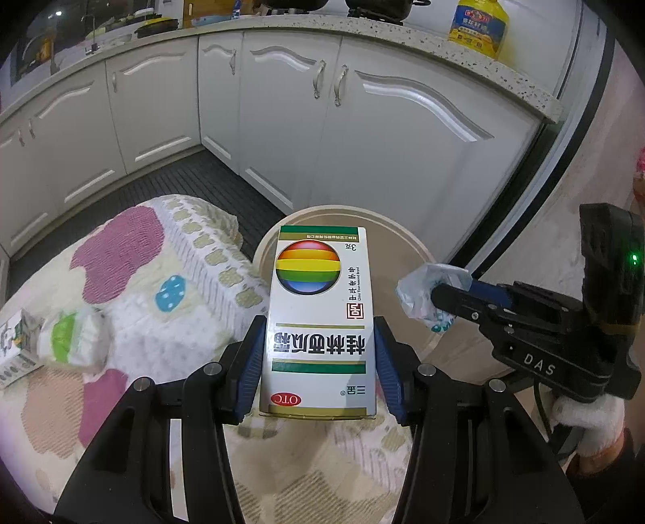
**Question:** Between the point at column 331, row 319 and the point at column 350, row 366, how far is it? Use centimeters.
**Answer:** 2.3 cm.

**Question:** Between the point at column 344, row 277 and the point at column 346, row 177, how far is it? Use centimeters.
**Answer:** 54.9 cm.

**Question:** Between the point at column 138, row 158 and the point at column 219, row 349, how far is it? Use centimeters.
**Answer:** 132.2 cm.

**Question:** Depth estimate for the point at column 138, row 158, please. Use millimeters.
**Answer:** 950 mm.

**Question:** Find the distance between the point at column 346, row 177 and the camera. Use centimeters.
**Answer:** 61.8 cm.

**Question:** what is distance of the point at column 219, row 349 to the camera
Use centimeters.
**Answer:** 16.4 cm.

